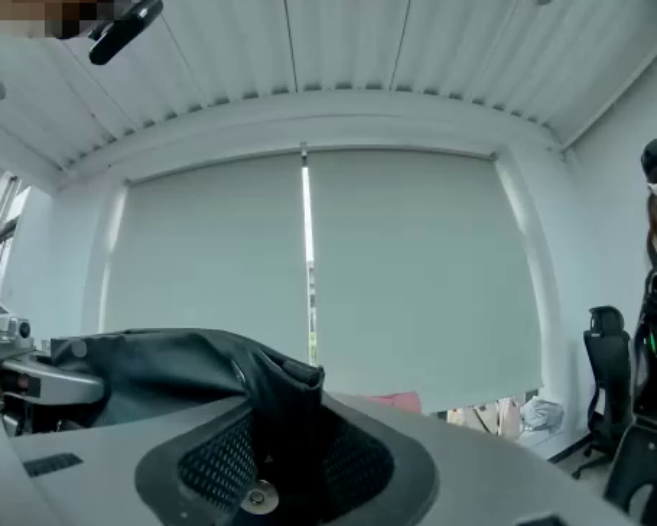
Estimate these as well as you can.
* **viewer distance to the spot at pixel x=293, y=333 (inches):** 55.8
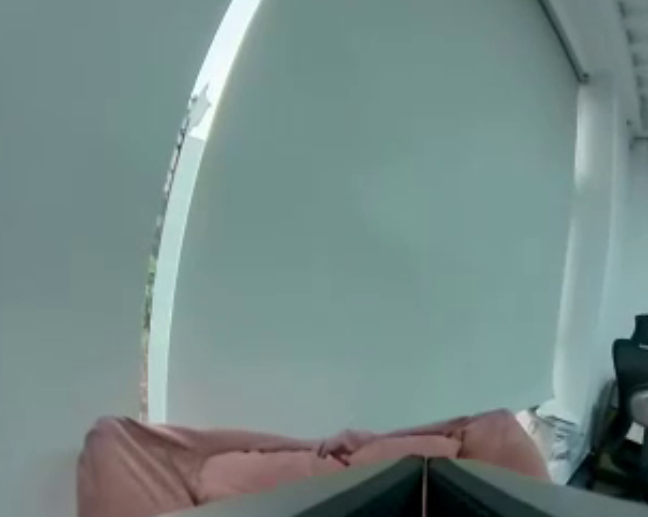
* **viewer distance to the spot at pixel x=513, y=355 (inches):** 44.2
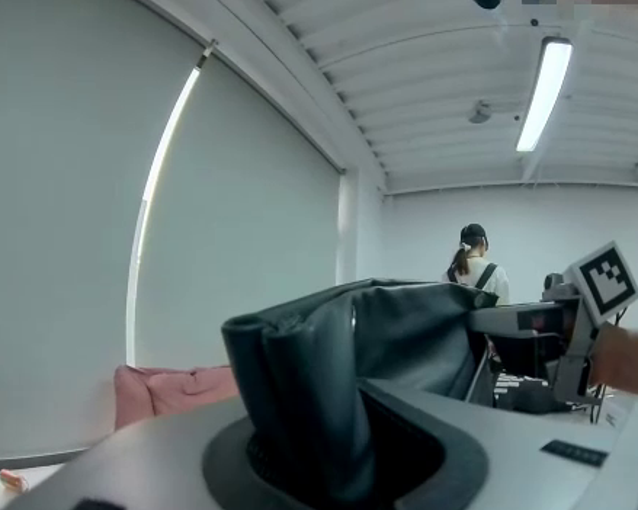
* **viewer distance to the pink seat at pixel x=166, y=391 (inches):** 26.4
